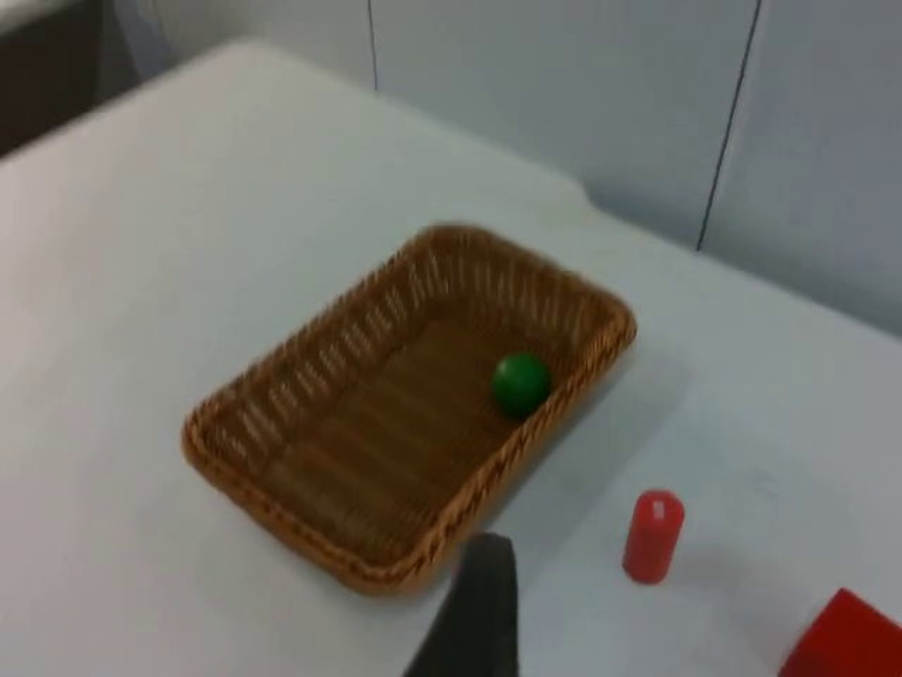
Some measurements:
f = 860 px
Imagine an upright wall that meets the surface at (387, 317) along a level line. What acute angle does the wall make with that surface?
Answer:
15°
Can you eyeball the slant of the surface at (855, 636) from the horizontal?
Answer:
1°
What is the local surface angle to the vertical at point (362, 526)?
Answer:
90°
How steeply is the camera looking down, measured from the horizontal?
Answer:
44°
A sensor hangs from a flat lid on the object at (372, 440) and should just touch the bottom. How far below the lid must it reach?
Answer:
5.6 centimetres
